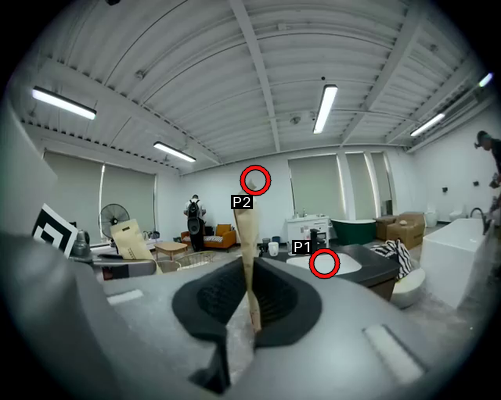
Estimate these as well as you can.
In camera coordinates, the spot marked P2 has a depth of 3.6 m.
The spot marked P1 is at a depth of 0.7 m.
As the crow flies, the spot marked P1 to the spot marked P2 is 3.1 m.
